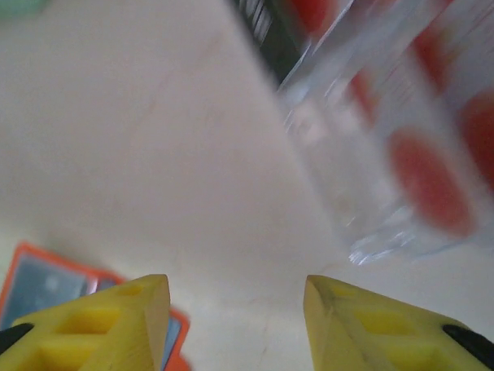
Prompt: how far do I still have to push forward to be even with the card holder at column 54, row 281
Response: 0.115 m

Prompt: How much do the fingers need to go left or right to get in line with the card holder at column 54, row 281?
Response: 0.142 m left

